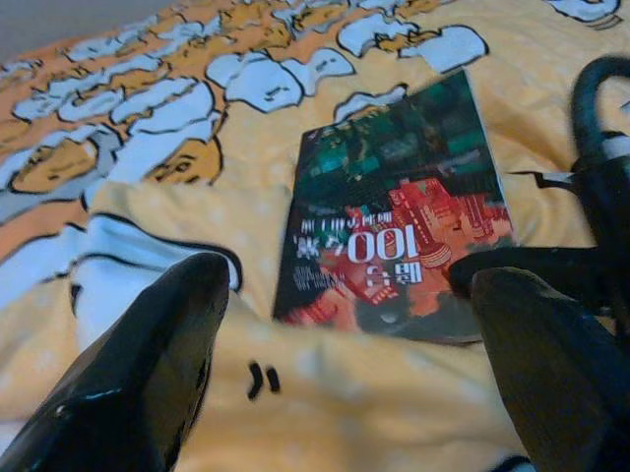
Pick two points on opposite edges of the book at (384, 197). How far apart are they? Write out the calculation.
Real span ≈ 15.1 cm
Endpoints: (294, 186), (507, 213)
Span in the image = √((507 - 294)² + (213 - 186)²) = 215 px
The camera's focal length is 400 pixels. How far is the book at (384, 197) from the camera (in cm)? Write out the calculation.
Distance = focal length · real span / span in the image = 400 · 15.1 / 215 = 28.1 cm
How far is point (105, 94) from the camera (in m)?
0.616
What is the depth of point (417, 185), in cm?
26.7
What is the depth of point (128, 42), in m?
0.838
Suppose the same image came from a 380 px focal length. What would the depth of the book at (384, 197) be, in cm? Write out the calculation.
Distance = focal length · real span / span in the image = 380 · 15.1 / 215 = 26.7 cm
